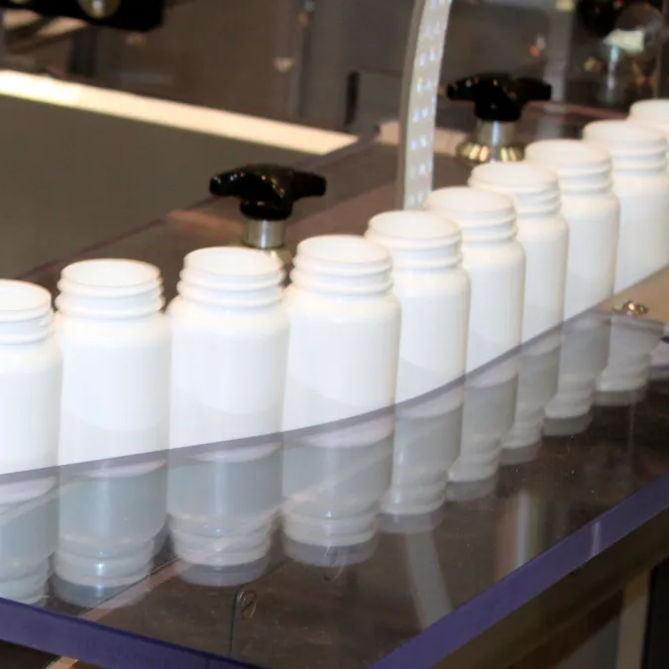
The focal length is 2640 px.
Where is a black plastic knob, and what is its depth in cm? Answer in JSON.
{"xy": [268, 189], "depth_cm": 124.4}
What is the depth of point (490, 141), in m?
1.468
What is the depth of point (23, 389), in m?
0.974
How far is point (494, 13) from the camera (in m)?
1.656
